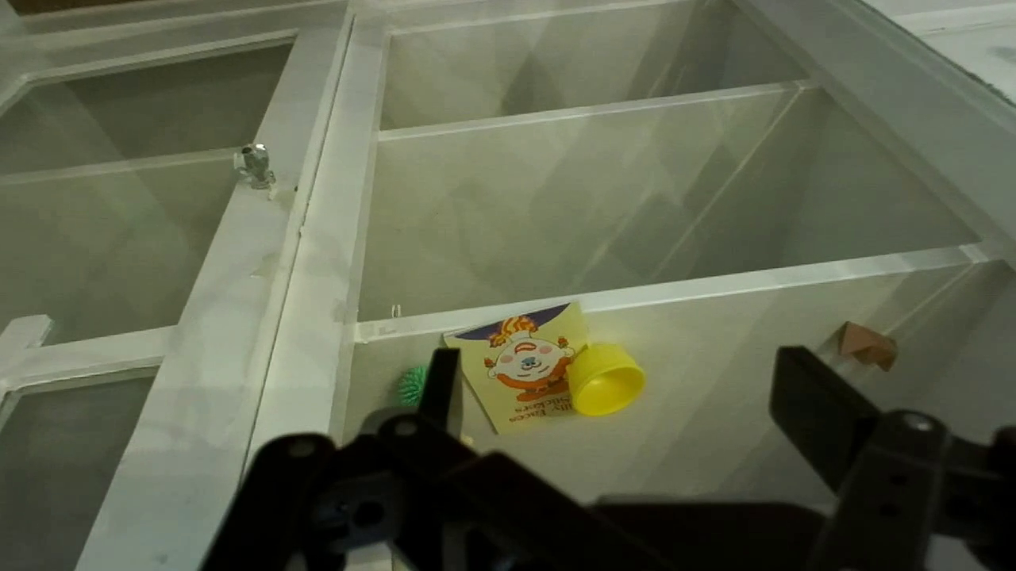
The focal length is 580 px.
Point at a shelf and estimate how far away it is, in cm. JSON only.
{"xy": [702, 428], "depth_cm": 56.6}
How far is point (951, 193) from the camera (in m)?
0.46
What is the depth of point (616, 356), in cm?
43.7
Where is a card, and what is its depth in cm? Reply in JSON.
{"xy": [521, 360], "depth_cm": 45.7}
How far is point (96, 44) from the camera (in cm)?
84.8
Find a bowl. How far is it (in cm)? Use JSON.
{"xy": [598, 375], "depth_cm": 42.4}
